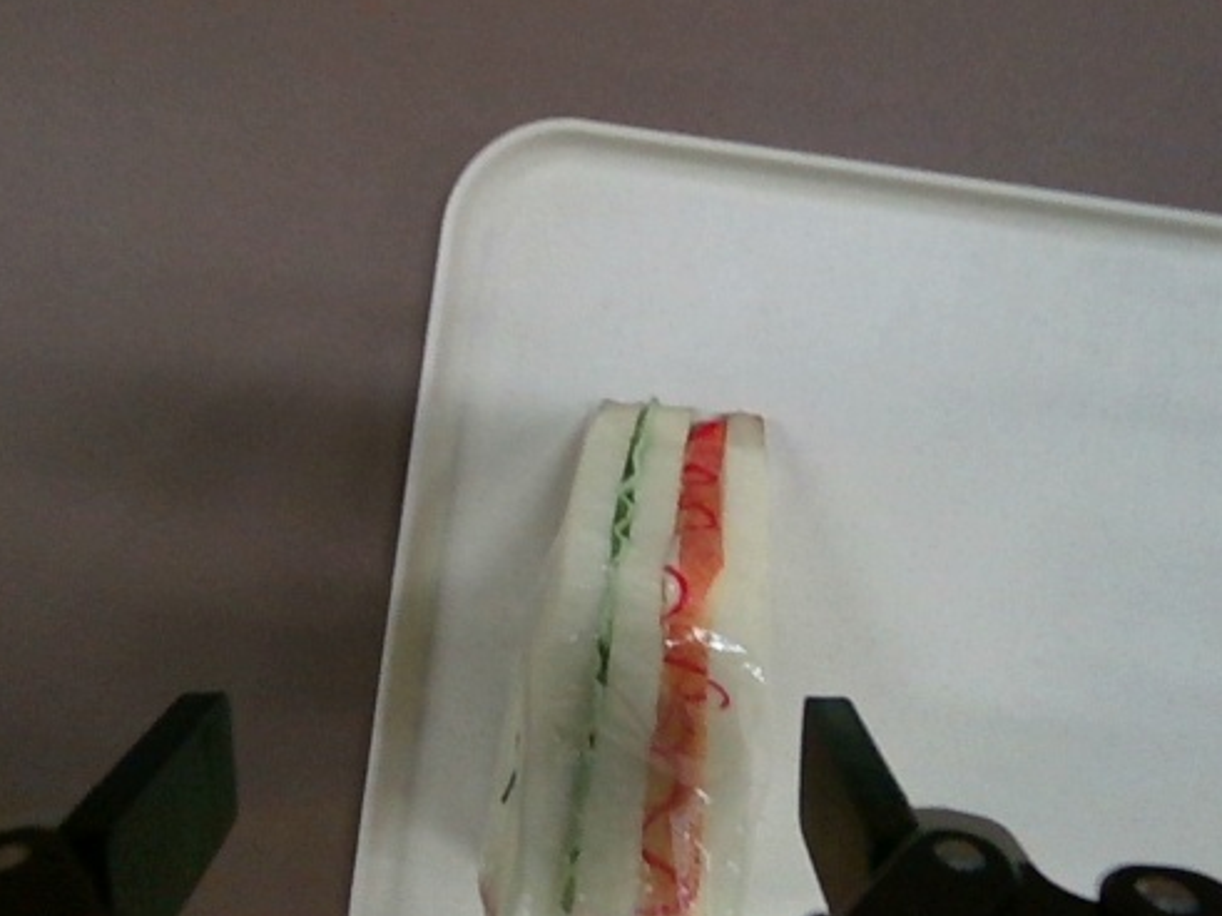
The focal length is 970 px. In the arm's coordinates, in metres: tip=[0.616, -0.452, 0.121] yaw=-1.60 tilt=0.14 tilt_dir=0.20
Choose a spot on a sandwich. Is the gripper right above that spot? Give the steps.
Sandwich: at (653, 695)
Where the gripper would land: (548, 627)
Error right in the picture ≈ 0.023 m
Error up in the picture ≈ -0.011 m
Picture right, in the arm's axes = (cos(yaw), sin(yaw)) = (cos(-1.60), sin(-1.60)) = (-0.029, -1.000)
Picture up, in the arm's axes = (-sin(yaw), cos(yaw)) = (1.000, -0.029)
Move = error right × picture right + error up × picture up = 0.023 × (-0.029, -1.000) + (-0.011) × (1.000, -0.029) = (-0.012, -0.023) m
Target = tip + move = (0.616, -0.452) + (-0.012, -0.023) = (0.604, -0.475) m
Distance to move = √((-0.012)² + (-0.023)²) = 0.026 m
Lined up (within 0.02 m)? 0.026 ≥ 0.02, so no
